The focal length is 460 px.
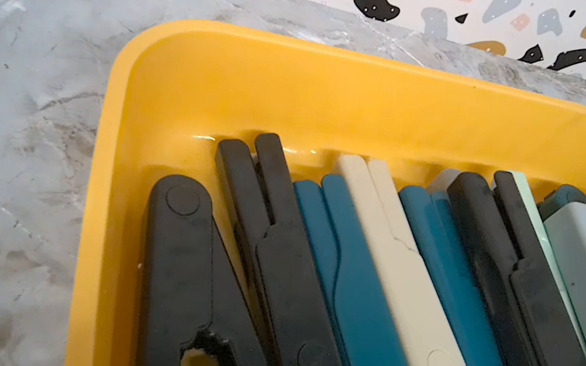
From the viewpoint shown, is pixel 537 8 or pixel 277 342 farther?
pixel 537 8

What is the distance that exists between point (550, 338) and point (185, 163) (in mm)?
206

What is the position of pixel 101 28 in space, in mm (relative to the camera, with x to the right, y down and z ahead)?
(-125, -94, 307)

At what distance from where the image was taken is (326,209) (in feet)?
0.82

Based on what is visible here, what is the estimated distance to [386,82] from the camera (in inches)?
10.47

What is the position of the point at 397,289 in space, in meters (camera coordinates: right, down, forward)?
(0.054, 0.052, 0.231)

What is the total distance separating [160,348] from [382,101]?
17.8cm

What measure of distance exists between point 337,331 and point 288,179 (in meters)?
0.08

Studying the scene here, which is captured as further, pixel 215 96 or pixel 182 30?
pixel 215 96

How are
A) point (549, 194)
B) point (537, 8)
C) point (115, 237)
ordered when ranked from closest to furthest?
point (115, 237), point (549, 194), point (537, 8)

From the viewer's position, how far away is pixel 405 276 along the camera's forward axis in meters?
0.24

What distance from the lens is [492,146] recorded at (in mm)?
318

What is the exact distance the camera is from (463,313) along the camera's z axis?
0.773 ft

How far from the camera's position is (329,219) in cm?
24.7

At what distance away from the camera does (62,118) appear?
0.26m

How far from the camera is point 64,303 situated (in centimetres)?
20.9

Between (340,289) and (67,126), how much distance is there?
0.17 meters
